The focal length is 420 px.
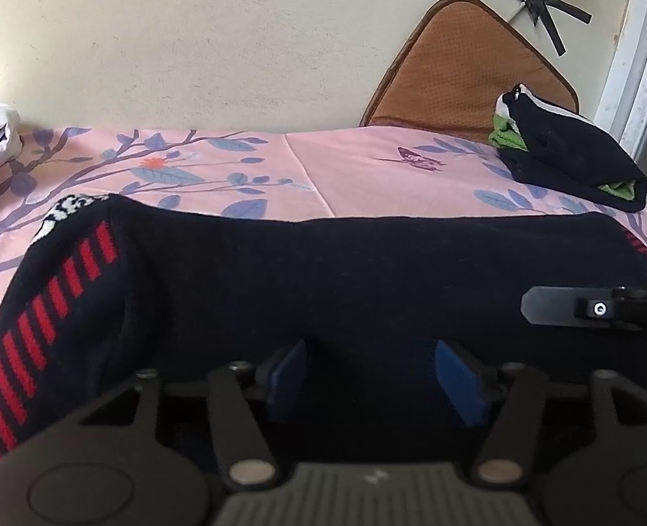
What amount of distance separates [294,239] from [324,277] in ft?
0.082

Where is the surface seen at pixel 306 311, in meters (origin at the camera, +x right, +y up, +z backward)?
(-0.007, -0.019, -0.165)

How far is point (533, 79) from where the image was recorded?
53.1 centimetres

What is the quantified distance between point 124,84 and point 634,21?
820 millimetres

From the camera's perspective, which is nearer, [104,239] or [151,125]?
[104,239]

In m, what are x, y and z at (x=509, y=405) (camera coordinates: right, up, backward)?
(0.037, -0.030, -0.076)

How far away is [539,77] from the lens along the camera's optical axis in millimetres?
533

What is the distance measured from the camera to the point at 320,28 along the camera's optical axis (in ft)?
1.395

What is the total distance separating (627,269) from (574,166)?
0.768 ft

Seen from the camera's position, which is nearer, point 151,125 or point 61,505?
point 61,505

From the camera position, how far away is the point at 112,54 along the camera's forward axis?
1.195ft

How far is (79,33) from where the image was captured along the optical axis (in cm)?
33.6

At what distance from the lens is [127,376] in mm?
124

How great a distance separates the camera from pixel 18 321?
0.387ft

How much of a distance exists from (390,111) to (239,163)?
22.4 centimetres

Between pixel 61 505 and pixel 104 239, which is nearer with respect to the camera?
pixel 61 505

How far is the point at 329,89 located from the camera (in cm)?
47.4

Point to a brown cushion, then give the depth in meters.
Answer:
(467,70), 0.492 meters
